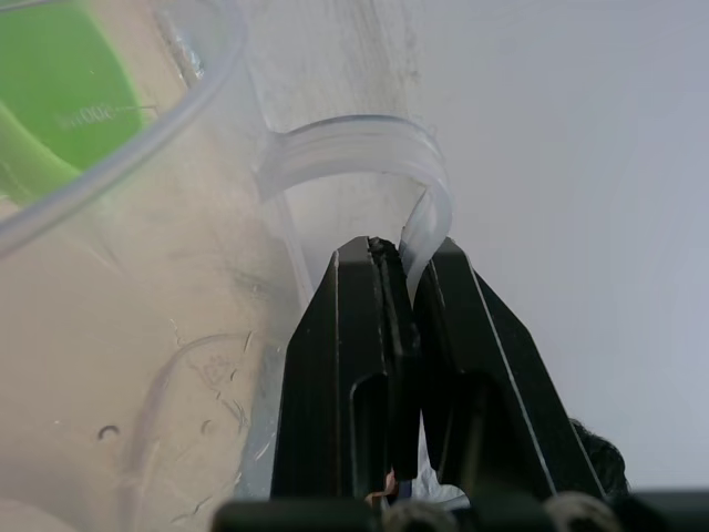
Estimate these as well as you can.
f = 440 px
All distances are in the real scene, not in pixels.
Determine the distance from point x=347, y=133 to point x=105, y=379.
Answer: 15.1 centimeters
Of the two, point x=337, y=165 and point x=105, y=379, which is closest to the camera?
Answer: point x=337, y=165
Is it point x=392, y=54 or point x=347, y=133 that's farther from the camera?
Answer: point x=392, y=54
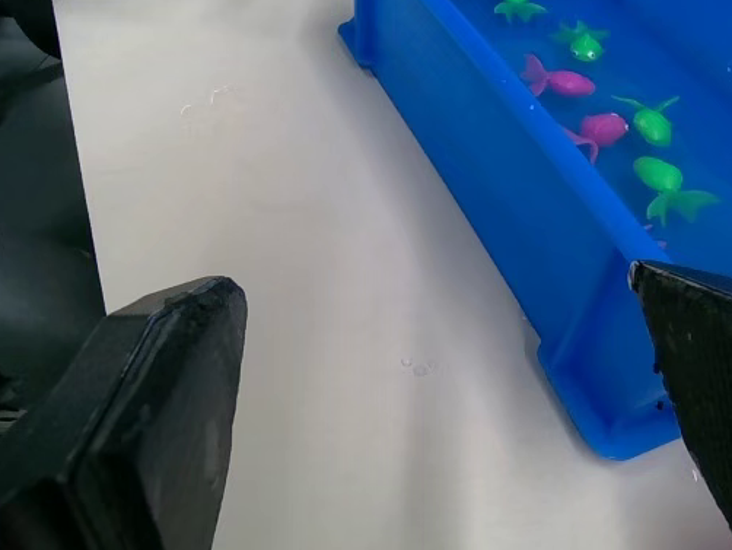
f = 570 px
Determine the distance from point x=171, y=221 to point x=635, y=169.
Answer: 21.6 centimeters
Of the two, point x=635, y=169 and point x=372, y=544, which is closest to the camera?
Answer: point x=372, y=544
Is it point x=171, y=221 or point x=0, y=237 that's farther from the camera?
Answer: point x=0, y=237
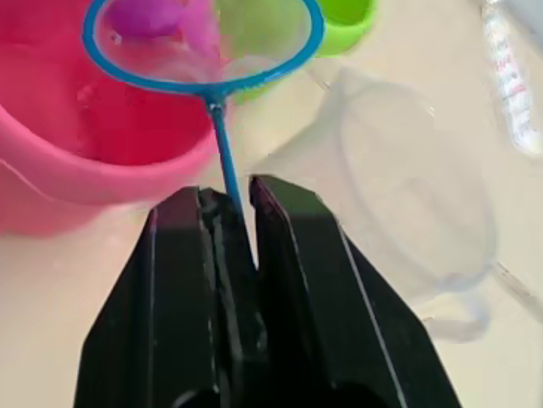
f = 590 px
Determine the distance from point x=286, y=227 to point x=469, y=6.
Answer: 63.7 centimeters
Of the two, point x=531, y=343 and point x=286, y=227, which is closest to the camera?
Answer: point x=286, y=227
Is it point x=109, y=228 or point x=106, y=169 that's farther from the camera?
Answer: point x=109, y=228
